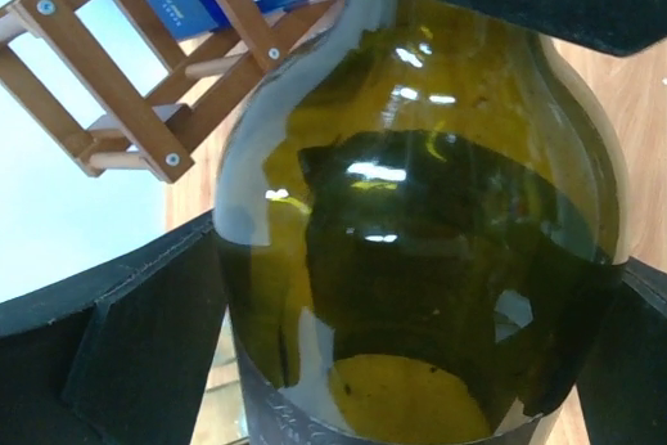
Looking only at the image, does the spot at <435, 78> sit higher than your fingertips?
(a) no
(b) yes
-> (b) yes
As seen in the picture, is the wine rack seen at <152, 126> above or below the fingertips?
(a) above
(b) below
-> (a) above
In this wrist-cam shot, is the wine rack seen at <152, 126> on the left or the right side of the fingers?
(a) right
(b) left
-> (b) left
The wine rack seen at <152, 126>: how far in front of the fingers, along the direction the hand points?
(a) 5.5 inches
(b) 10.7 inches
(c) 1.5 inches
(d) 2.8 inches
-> (a) 5.5 inches
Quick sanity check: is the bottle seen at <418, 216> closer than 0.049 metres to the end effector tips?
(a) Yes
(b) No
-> (b) No
